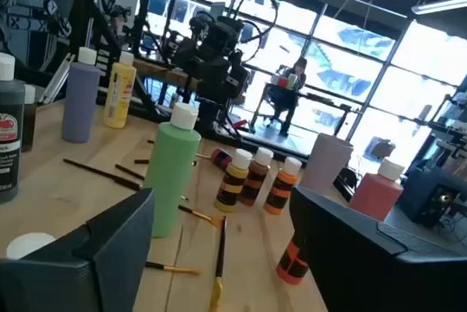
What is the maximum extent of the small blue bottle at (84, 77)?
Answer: Around 16.3 centimetres.
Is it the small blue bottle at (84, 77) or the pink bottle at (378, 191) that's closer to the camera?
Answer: The pink bottle.
